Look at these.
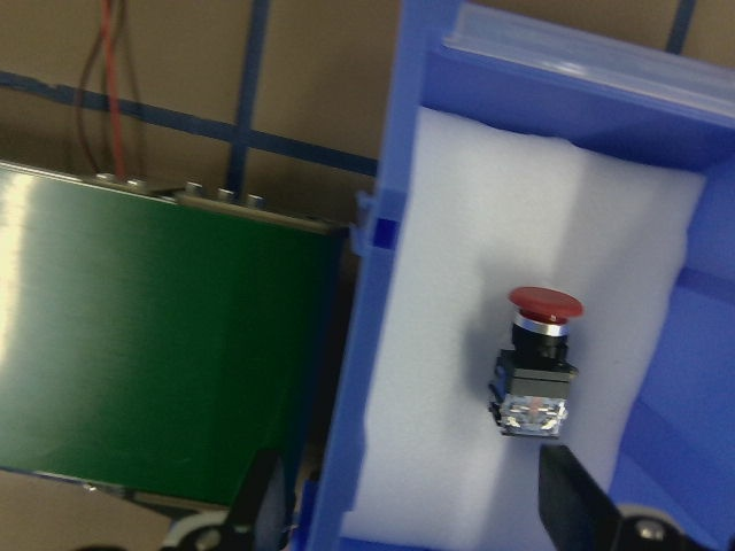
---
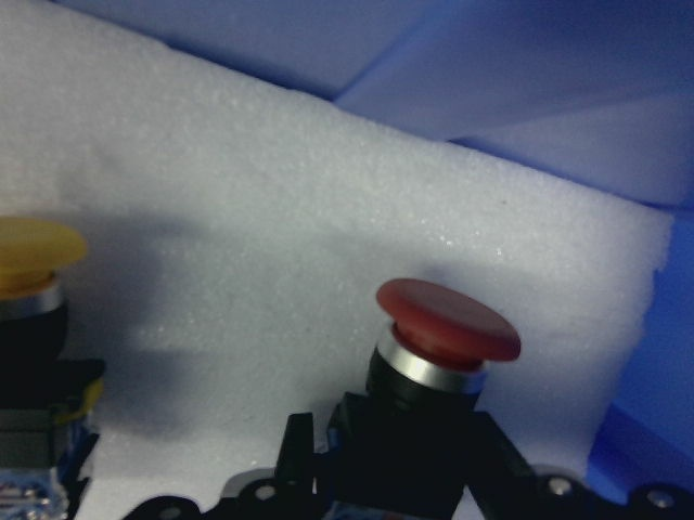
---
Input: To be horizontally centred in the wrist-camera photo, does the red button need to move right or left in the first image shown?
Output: left
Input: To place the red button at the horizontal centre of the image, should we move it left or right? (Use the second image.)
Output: left
